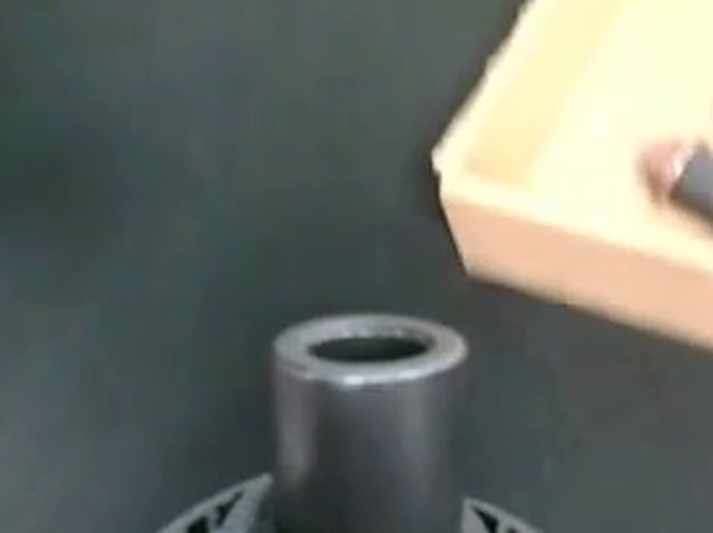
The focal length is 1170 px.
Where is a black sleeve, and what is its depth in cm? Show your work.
Position in the image: (365, 464)
Opposite edges: (274, 516), (461, 516)
Size in the image = 461 - 274 = 187 px
Actual size ~ 1.9 cm
Distance from the camera = focal length * actual size / size in the image = 1170 * 1.9 / 187 = 11.9 cm
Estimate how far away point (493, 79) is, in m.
0.322
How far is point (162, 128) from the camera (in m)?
0.387
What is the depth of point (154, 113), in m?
0.391
